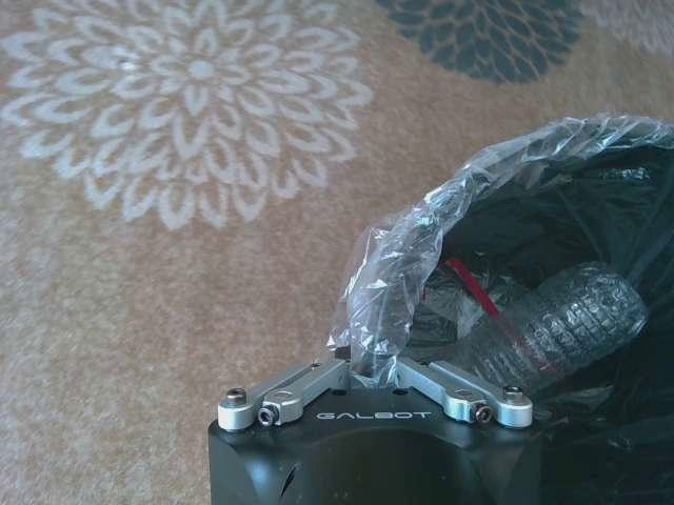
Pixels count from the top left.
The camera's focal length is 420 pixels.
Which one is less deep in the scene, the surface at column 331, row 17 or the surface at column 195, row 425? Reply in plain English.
Between the surface at column 331, row 17 and the surface at column 195, row 425, the one closer to the camera is the surface at column 195, row 425.
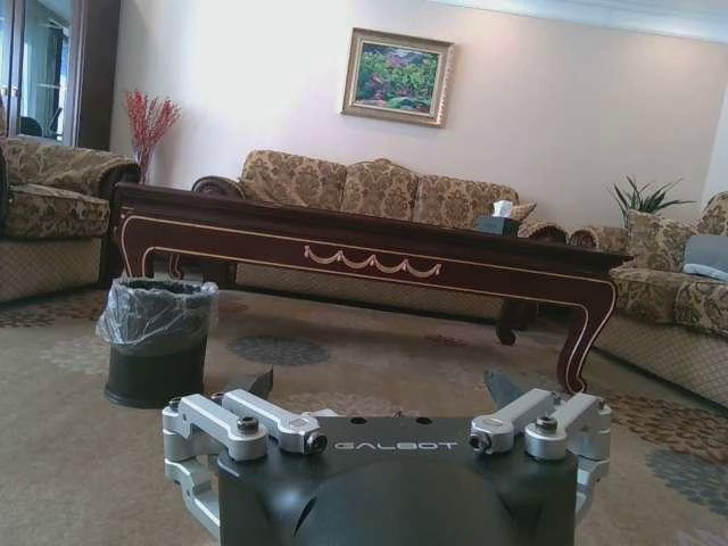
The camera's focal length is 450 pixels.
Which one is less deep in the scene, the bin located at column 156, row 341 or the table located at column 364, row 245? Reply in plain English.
Between the bin located at column 156, row 341 and the table located at column 364, row 245, the one closer to the camera is the bin.
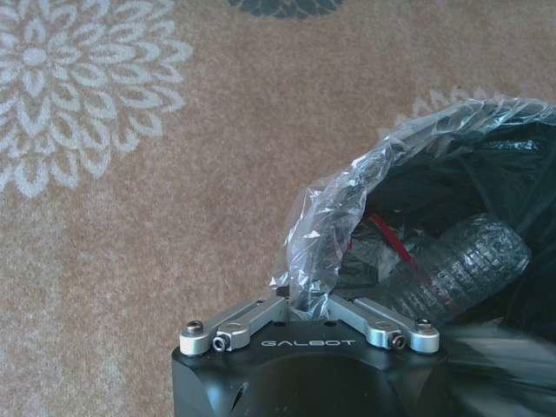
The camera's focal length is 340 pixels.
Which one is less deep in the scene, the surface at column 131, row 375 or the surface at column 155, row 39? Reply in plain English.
Between the surface at column 131, row 375 and the surface at column 155, row 39, the one closer to the camera is the surface at column 131, row 375.
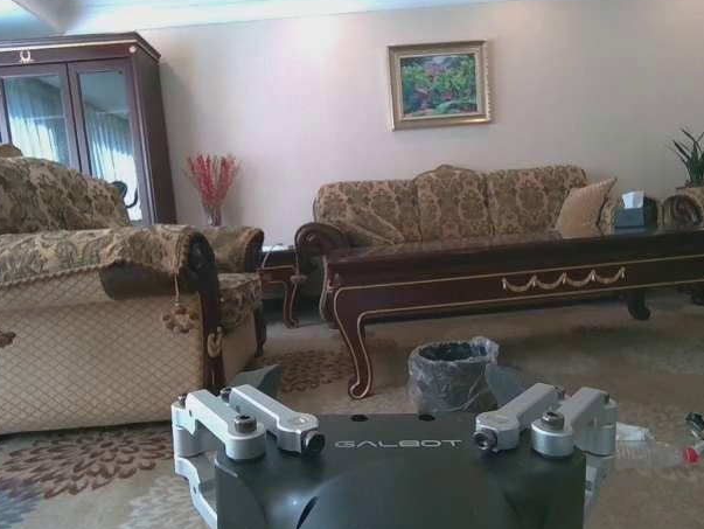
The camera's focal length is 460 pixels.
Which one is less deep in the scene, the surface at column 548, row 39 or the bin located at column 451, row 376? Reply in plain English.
Between the surface at column 548, row 39 and the bin located at column 451, row 376, the one closer to the camera is the bin located at column 451, row 376.
